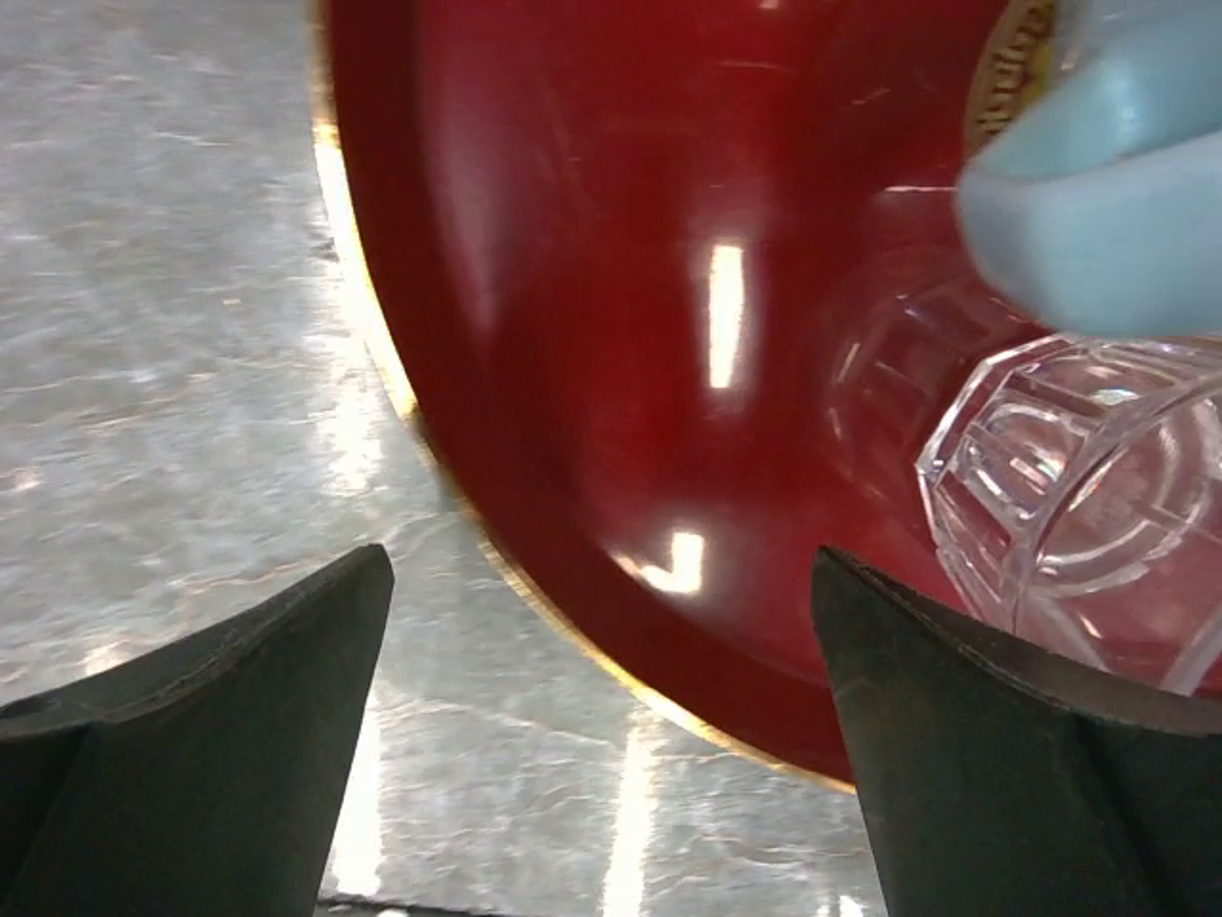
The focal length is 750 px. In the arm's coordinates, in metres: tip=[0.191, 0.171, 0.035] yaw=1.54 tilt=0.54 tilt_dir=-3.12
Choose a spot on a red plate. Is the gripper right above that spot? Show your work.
Red plate: at (646, 218)
Spot straight below the gripper: (601, 518)
Offset right in the image ≈ 0.010 m
Offset up in the image ≈ 0.065 m
Image right, in the arm's axes = (cos(yaw), sin(yaw)) = (cos(1.54), sin(1.54)) = (0.031, 1.000)
Image up, in the arm's axes = (-sin(yaw), cos(yaw)) = (-1.000, 0.031)
Move = offset right * image right + offset up * image up = 0.010 * (0.031, 1.000) + 0.065 * (-1.000, 0.031) = (-0.065, 0.012) m
Goal = tip + move = (0.191, 0.171) + (-0.065, 0.012) = (0.126, 0.183) m
Length of the move = sqrt((-0.065)^2 + 0.012^2) = 0.066 m
Lined up (within 0.02 m)? 0.066 >= 0.02, so no
